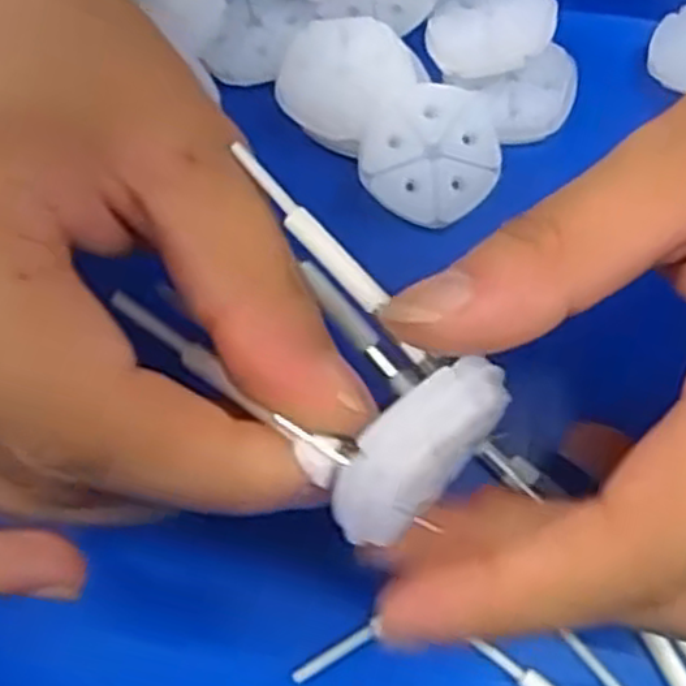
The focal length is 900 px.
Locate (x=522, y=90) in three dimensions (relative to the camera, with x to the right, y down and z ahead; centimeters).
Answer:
(5.4, -7.4, 25.2)

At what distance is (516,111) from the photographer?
251 mm

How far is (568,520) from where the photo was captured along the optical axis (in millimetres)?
146

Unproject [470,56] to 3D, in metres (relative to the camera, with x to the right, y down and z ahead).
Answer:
(0.037, -0.082, 0.247)

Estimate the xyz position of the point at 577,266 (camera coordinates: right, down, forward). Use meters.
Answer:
(0.041, -0.014, 0.150)

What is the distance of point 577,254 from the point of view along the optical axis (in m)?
0.150

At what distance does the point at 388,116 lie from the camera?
0.243m

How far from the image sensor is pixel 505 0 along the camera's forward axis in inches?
9.87

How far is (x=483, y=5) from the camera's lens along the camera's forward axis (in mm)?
256

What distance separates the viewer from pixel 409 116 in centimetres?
24.2

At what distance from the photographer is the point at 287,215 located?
6.79 inches

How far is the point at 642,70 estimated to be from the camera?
0.819ft
